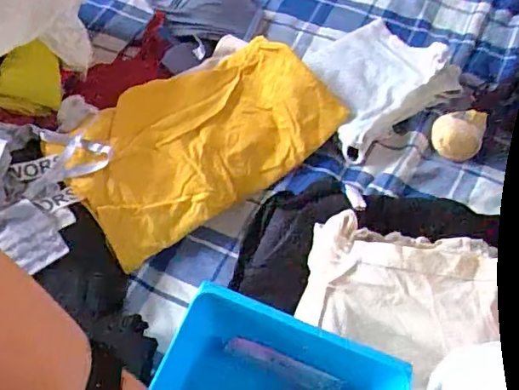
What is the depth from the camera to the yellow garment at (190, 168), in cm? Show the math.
Opposite edges: (86, 208), (309, 69)
Real size across the line of sight ≈ 32.2 cm
Apparent size = √((309 - 86)² + (208 - 69)²) = 263 px
Focal length ≈ 540 px
Distance from the camera = focal length × real size / apparent size = 540 × 32.2 / 263 = 66.1 cm
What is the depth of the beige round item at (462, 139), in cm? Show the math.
Opposite edges: (430, 135), (484, 135)
Real size across the line of sight ≈ 6.9 cm
Apparent size = 484 - 430 = 54 px
Distance from the camera = focal length × real size / apparent size = 540 × 6.9 / 54 = 69.0 cm
